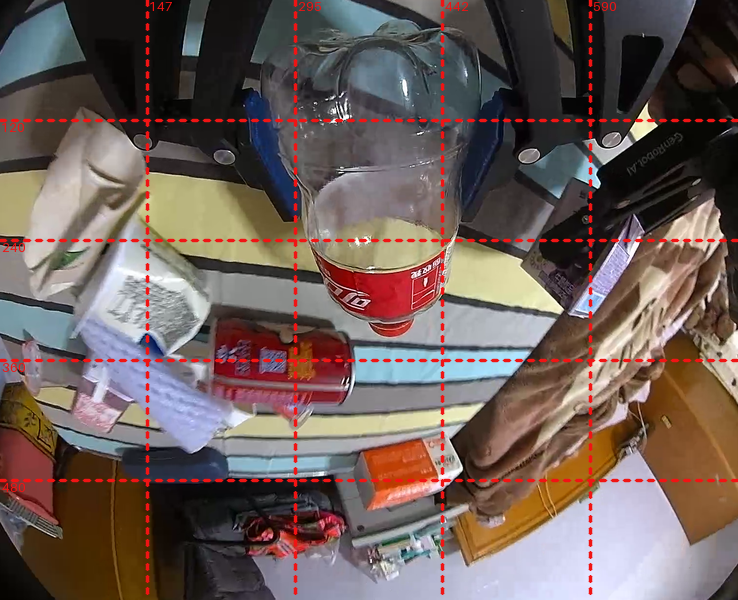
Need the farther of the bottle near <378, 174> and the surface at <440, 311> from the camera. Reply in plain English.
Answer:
The surface at <440, 311>, I'd say.
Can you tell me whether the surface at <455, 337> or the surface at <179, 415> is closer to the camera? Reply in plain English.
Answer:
The surface at <179, 415> is nearer the lens.
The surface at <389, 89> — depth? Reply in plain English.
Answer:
The surface at <389, 89> sits about 6.5 cm away.
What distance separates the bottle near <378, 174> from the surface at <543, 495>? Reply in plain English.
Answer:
I'd say 163.8 cm.
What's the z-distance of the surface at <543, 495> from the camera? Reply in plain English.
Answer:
I'd estimate 105.5 cm.
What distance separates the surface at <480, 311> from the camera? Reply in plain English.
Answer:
Roughly 24.1 cm from the viewpoint.
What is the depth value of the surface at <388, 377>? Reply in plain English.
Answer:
The surface at <388, 377> sits about 26.3 cm away.
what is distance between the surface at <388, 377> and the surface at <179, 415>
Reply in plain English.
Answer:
Roughly 17.8 cm in a straight line.
